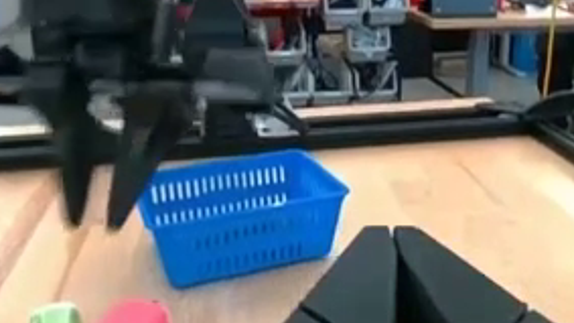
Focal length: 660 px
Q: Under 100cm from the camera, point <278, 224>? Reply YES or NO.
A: YES
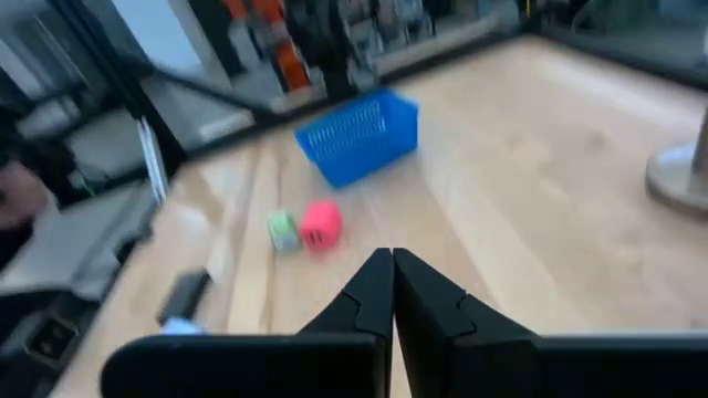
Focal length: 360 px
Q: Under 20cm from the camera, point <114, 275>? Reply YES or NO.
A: NO
